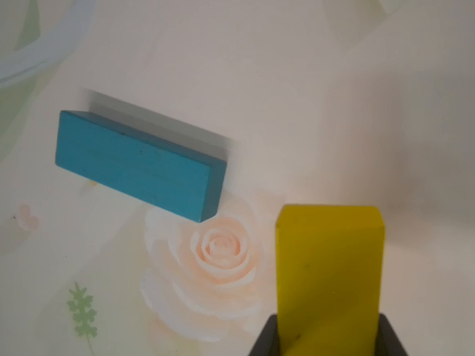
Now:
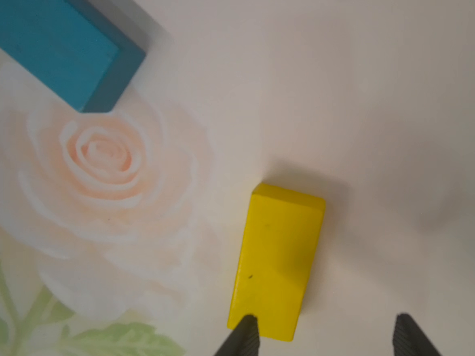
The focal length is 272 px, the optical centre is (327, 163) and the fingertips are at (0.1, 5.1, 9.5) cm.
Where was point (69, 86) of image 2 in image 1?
[188, 207]
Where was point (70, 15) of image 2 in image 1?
[177, 159]
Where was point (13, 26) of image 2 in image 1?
[148, 183]
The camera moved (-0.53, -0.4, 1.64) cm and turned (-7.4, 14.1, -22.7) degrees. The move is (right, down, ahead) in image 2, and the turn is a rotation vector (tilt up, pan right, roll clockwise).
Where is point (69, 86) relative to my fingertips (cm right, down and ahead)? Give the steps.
Match in image 1: (188, 207)
Lens distortion: small, but non-square pixels can throw off triangulation
Depth ≈ 10.0 cm
Right of the camera = (x − centre x) × depth / focal length = (69 − 327) × 10.0 / 272 = -9.5 cm
Down from the camera = (y − centre y) × depth / focal length = (86 − 163) × 10.0 / 272 = -2.8 cm
Offset = (right, down, depth) − fingertips = (-9.5, -2.8, 10.0) − (0.1, 5.1, 9.5) = (-9.6, -7.9, 0.5) cm
Would closing now pinch that exact spot? no
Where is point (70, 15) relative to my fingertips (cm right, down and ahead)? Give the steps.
Match in image 1: (177, 159)
Lens distortion: small
Without the rotation = (177, 159) rotated by (7.4, -14.1, 22.7) degrees = (94, 34)
Parallax in x = 94 − 70 = 24 px
Pixels from centre = 94 − 327 = -233 px
Depth = (focal length × move right − pixels from centre × move ahead) / parallax = (272 × (-0.53) − (-233) × 1.64) / 24 = (-144.16 − (-382.12)) / 24 = 237.96 / 24 = 9.9 cm
Right of the camera ≈ -9.4 cm
Down from the camera ≈ -5.1 cm
Offset = (right, down, depth) − fingertips = (-9.4, -5.1, 9.9) − (0.1, 5.1, 9.5) = (-9.5, -10.2, 0.4) cm
Would closing now pinch that exact spot? no
